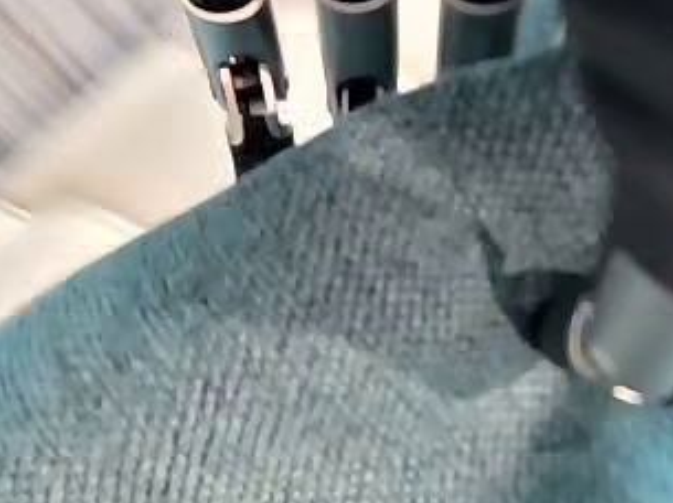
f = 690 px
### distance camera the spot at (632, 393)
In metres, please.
0.091 metres

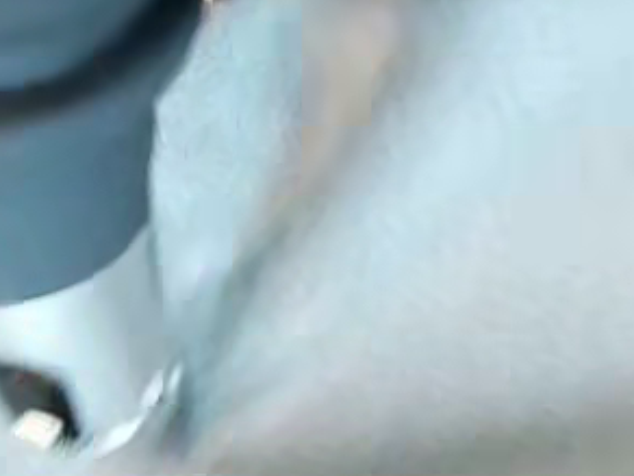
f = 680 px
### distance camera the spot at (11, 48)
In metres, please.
0.046 metres

